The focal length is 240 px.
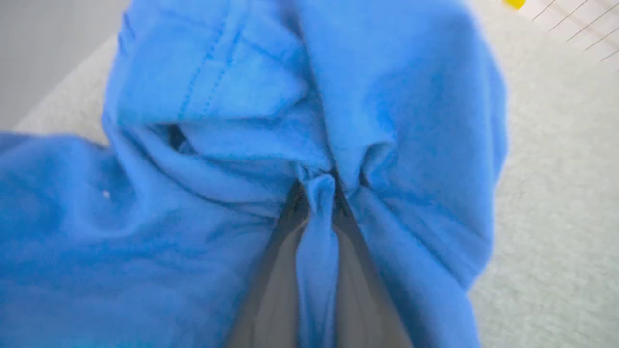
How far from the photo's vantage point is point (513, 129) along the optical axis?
13.5 centimetres

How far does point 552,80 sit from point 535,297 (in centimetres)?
15.2

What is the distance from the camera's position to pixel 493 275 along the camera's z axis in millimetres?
102

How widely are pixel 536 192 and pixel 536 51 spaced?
12.6 centimetres

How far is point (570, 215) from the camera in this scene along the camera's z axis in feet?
0.38

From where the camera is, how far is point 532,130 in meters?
0.14

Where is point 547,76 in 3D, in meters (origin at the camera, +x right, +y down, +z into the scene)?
(0.172, -0.064, 0.161)

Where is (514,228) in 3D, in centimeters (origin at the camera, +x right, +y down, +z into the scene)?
(10.1, 3.2, 11.1)

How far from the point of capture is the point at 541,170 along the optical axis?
126 mm

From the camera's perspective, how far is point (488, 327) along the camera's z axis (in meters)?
0.09

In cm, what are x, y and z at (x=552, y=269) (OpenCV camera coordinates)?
(11.6, 5.0, 10.5)

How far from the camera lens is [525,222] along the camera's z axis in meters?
0.11

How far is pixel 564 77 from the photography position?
0.16 meters

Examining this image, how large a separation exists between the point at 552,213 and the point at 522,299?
5.0 cm

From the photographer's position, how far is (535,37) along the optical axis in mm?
178

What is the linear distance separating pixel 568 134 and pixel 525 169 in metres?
0.05

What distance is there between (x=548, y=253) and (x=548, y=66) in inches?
5.67
